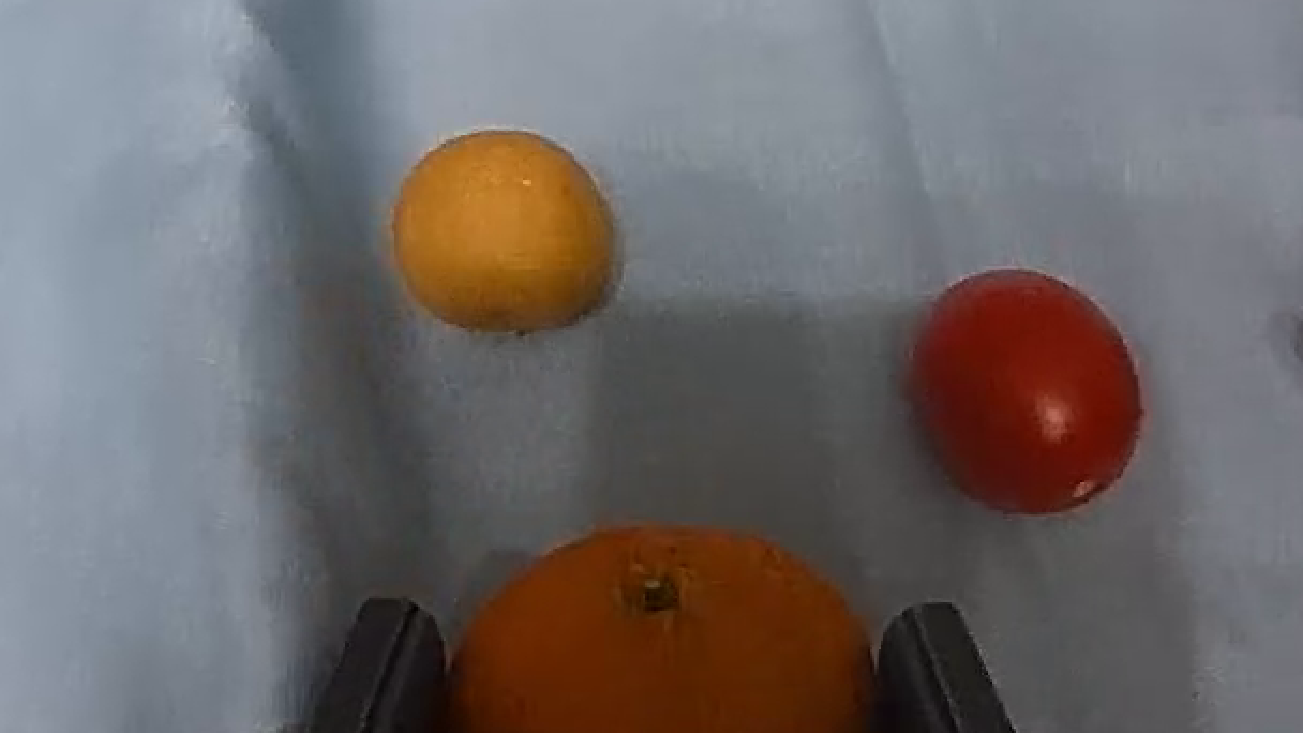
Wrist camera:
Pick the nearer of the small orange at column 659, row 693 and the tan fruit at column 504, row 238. The small orange.
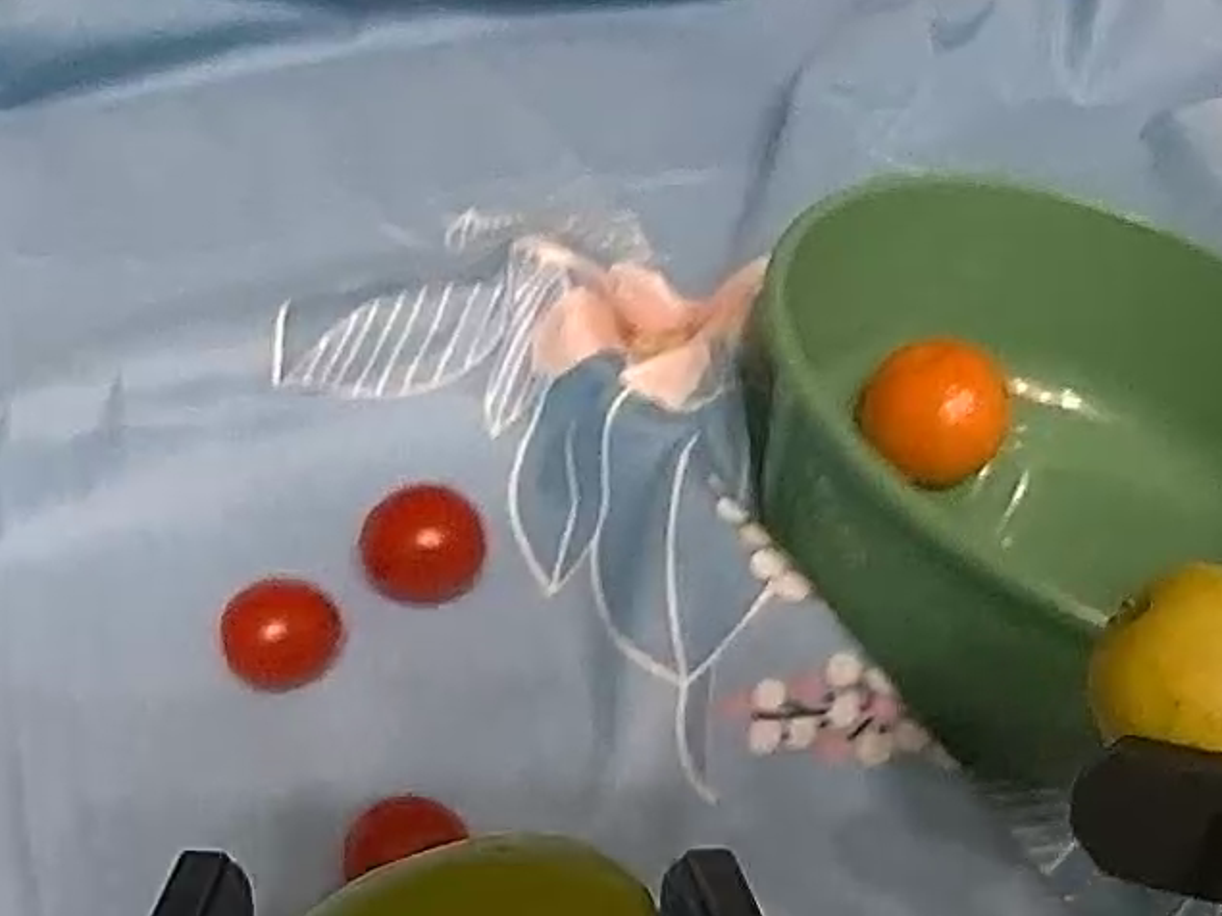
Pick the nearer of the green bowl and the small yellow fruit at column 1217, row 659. The small yellow fruit.
